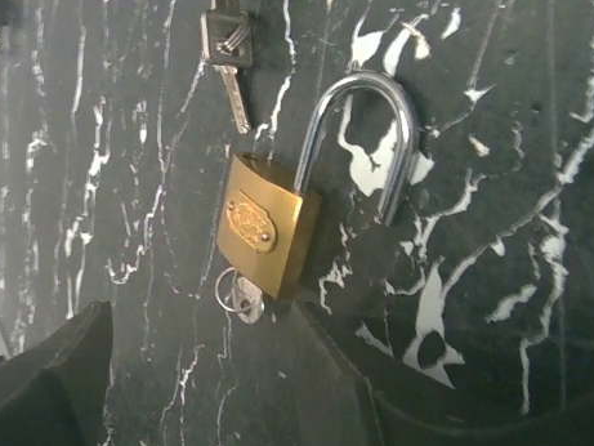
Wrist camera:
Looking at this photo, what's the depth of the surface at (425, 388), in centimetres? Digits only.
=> 8.7
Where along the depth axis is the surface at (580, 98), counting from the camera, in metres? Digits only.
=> 0.106
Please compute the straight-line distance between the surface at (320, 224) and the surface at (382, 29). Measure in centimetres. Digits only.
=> 5.2
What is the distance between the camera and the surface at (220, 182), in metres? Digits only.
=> 0.196
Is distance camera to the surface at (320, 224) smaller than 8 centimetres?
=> no
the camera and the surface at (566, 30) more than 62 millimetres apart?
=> yes
